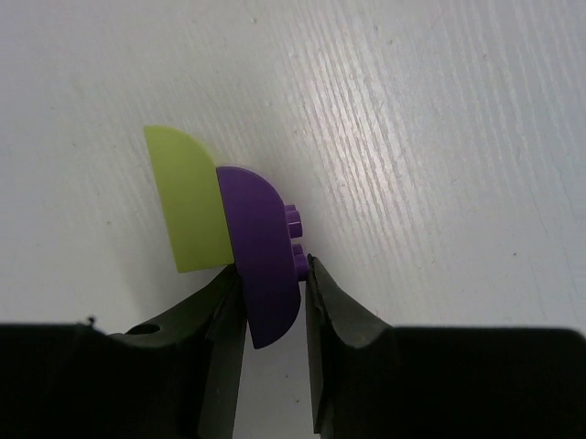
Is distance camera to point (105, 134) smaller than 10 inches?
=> Yes.
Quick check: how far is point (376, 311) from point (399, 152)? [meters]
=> roughly 0.073 meters
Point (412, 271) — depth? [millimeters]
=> It's roughly 163 millimeters from the lens.
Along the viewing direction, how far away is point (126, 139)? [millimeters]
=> Looks like 158 millimeters.
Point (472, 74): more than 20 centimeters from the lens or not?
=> No.
